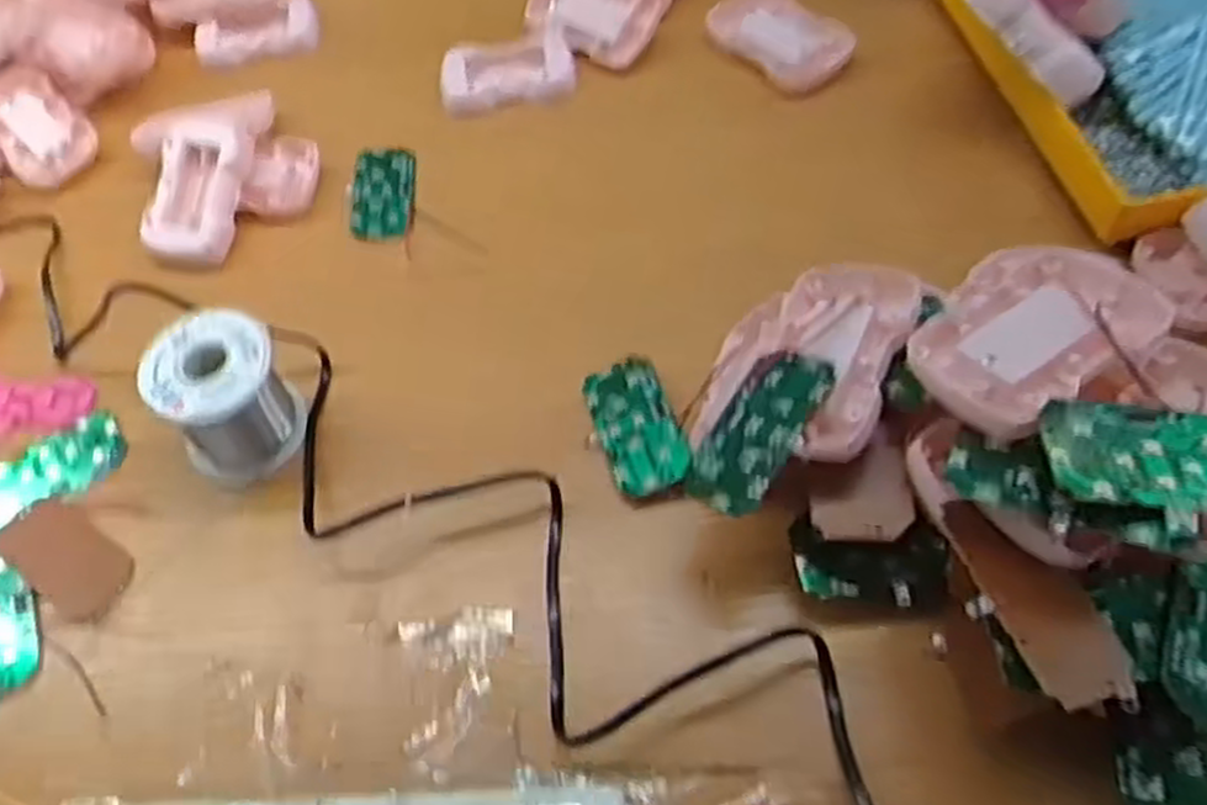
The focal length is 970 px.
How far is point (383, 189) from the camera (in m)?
0.589
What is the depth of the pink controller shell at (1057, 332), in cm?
36.4
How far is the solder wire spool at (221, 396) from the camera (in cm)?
47.6
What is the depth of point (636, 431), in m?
0.462
